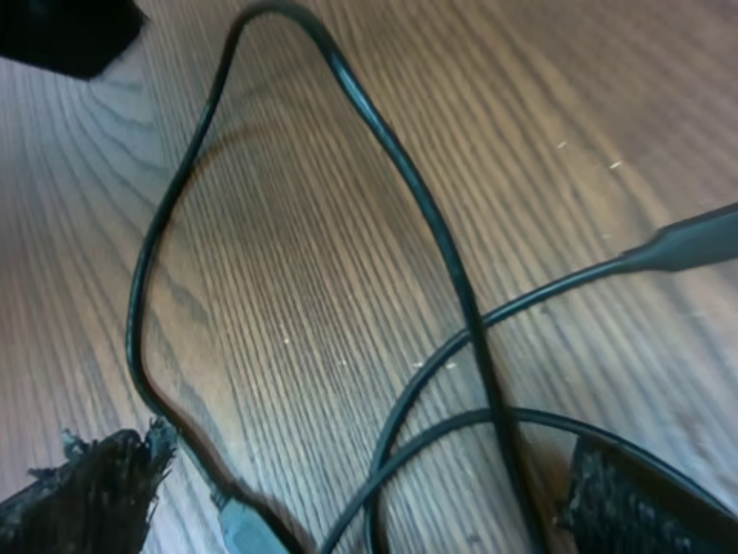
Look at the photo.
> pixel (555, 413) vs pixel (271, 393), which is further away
pixel (271, 393)
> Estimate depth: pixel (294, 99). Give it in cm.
22.4
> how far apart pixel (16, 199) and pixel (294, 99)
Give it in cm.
16.7
